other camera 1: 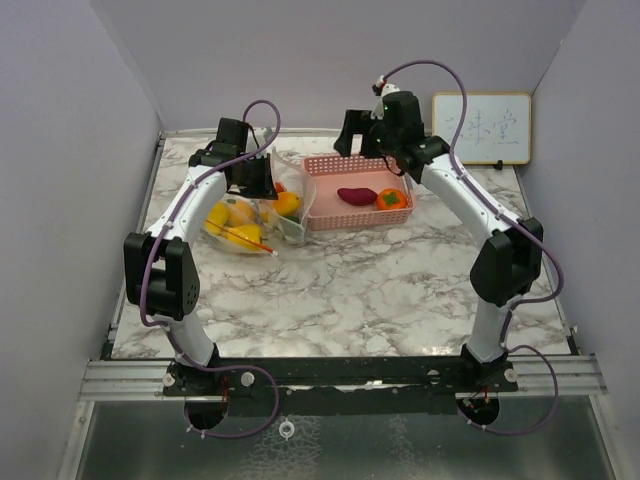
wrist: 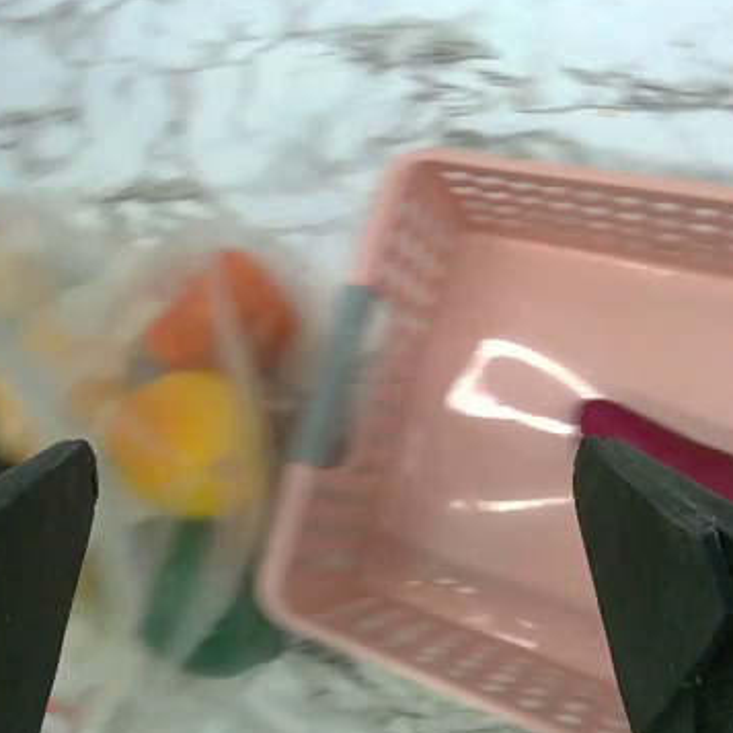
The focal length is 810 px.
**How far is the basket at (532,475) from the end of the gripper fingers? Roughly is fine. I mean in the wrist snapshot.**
25 centimetres

